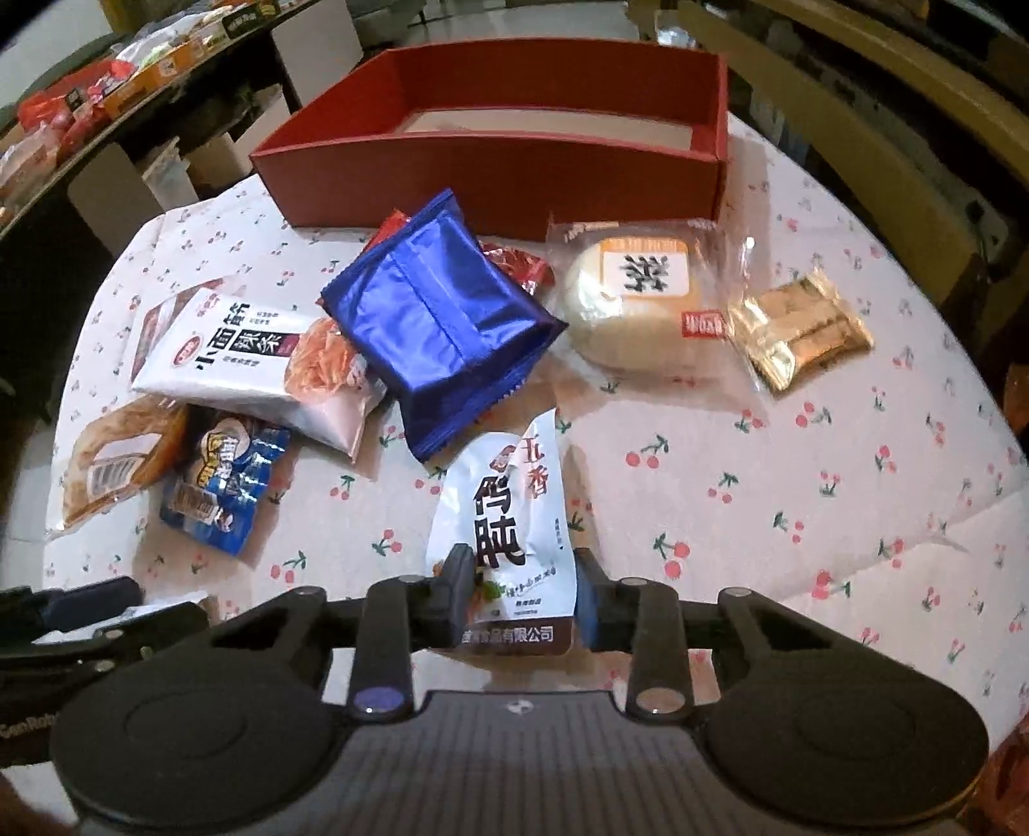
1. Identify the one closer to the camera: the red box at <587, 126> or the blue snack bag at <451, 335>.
Looks like the blue snack bag.
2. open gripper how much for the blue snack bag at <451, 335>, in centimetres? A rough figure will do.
7 centimetres, roughly.
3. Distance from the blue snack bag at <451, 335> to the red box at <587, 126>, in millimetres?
It comes to 249 millimetres.
